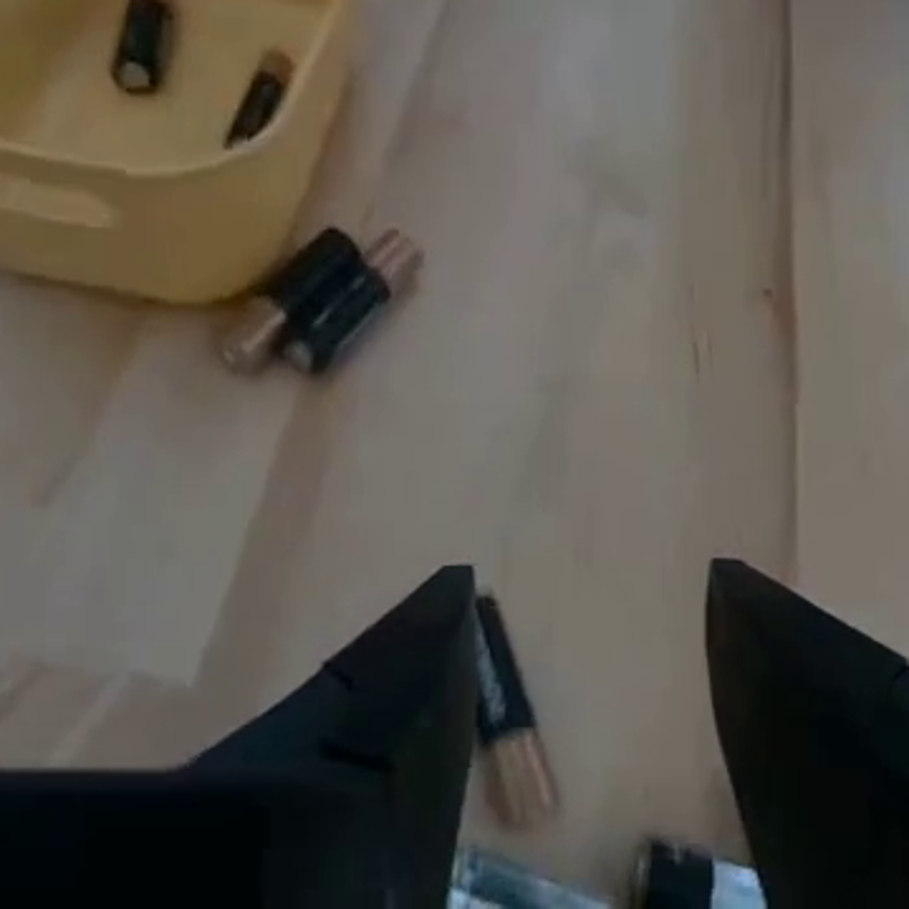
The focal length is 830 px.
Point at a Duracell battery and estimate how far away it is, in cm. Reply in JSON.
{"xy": [508, 741], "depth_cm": 17.4}
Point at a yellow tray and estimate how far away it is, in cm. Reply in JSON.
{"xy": [89, 178], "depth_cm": 17.8}
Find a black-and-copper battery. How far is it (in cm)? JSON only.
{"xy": [319, 342], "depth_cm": 21.5}
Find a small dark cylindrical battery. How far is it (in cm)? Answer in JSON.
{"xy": [150, 39], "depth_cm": 26.2}
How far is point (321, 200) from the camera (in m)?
0.252
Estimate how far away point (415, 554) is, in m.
0.202
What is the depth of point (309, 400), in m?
0.218
